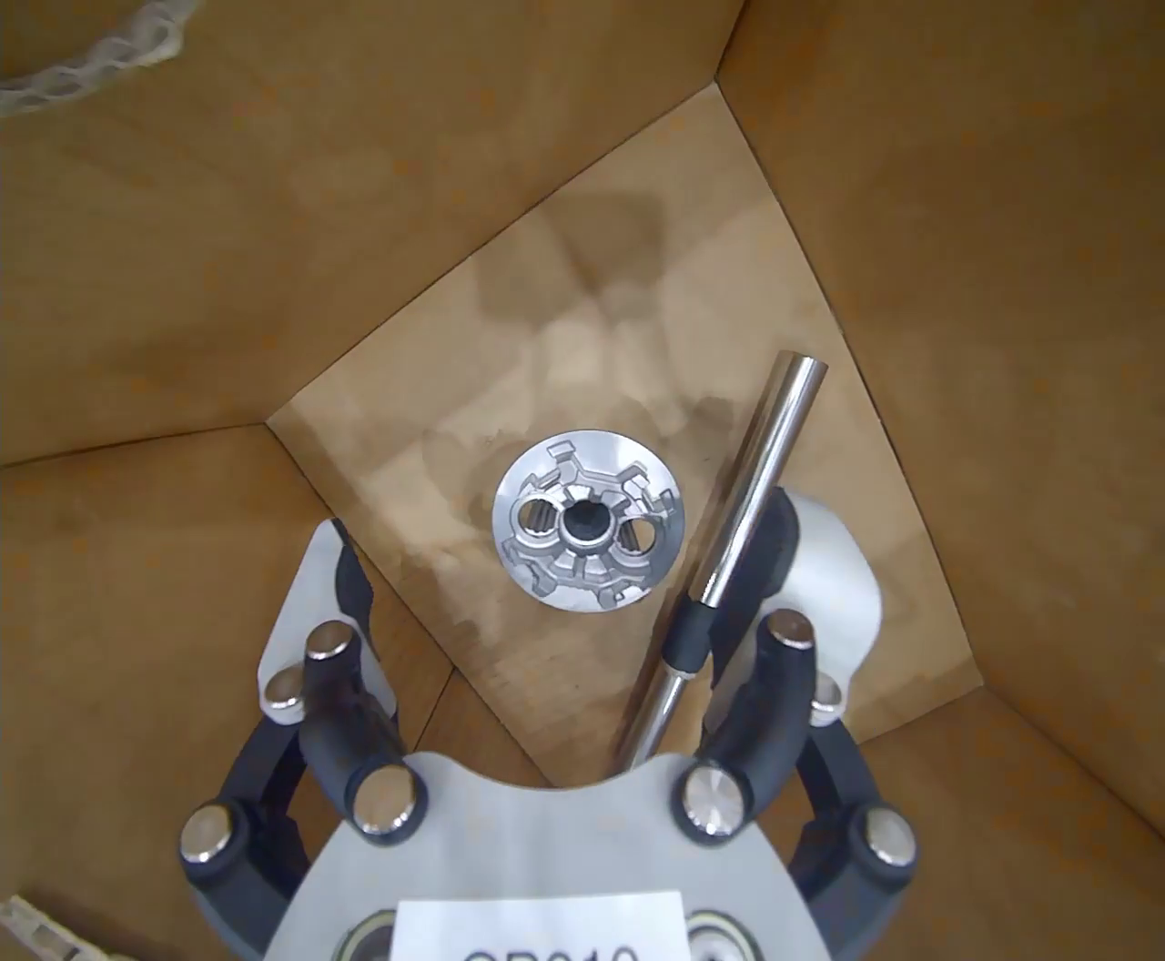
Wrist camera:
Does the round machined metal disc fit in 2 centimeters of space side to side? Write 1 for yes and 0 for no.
0
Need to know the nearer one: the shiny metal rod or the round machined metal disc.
the round machined metal disc
